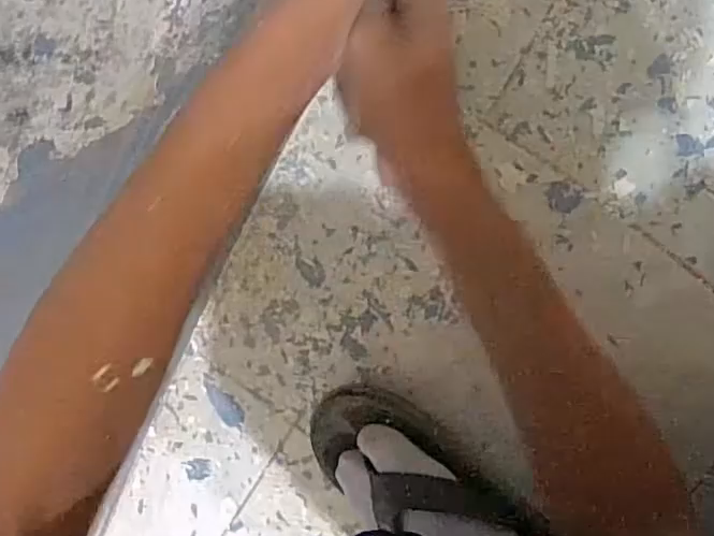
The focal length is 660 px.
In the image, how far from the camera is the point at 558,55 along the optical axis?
0.444 metres

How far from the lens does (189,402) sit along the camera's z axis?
23.89 inches

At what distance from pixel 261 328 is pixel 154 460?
0.204 meters

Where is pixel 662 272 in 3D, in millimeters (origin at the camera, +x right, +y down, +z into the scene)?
(222, -3, 446)

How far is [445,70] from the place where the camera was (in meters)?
0.307

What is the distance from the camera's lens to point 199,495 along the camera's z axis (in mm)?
623

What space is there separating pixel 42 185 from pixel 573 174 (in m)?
0.349

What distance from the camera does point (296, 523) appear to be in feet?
1.940

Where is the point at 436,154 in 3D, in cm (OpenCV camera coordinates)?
(3.7, -5.3, 30.2)

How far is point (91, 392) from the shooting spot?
0.776 feet

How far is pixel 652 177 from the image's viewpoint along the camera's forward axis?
43.8 cm

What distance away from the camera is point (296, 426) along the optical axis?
573 mm

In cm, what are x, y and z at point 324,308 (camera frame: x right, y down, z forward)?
(-2.7, 3.3, 54.2)

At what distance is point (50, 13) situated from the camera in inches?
9.26
